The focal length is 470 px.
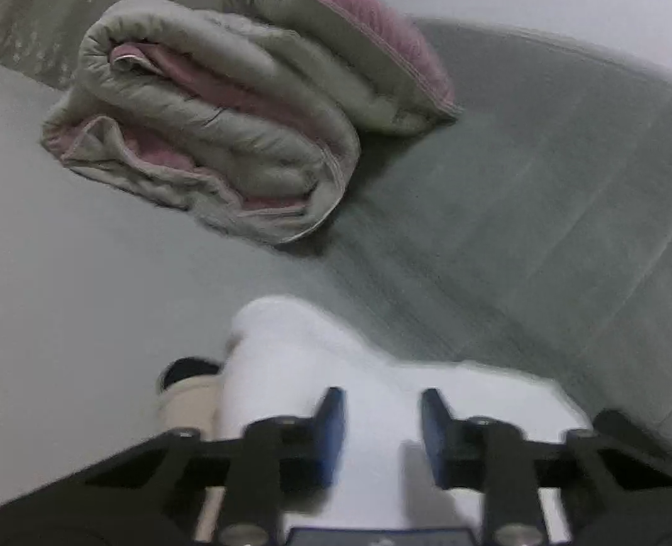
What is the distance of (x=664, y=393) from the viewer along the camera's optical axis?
1.450 ft

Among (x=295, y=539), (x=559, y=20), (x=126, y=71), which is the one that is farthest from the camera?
(x=559, y=20)

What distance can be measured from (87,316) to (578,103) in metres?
0.764

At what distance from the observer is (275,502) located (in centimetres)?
7.0

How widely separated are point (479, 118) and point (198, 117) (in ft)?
1.583

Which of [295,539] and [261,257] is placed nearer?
[295,539]

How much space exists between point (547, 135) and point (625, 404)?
1.460 ft

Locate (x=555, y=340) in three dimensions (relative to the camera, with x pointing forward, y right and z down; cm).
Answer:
(54.8, 27.7, 8.5)

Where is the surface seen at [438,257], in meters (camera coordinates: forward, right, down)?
(0.700, 0.154, -0.023)

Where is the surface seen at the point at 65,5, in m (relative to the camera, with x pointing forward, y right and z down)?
(1.254, -0.973, -0.934)

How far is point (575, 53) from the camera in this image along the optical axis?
726mm

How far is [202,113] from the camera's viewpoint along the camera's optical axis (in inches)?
23.23

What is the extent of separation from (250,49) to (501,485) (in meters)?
0.641

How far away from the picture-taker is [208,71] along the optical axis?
22.95 inches

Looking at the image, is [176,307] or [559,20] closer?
[176,307]

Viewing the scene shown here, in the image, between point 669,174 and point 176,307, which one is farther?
point 669,174

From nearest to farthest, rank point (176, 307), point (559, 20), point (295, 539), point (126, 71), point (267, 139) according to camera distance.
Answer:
1. point (295, 539)
2. point (176, 307)
3. point (126, 71)
4. point (267, 139)
5. point (559, 20)

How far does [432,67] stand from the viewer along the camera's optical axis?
29.62 inches

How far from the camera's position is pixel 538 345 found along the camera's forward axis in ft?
1.829

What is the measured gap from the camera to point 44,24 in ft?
4.070

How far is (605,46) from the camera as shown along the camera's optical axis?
29.62 inches

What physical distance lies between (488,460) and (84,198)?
1.727ft

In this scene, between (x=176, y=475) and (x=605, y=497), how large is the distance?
7.5 centimetres
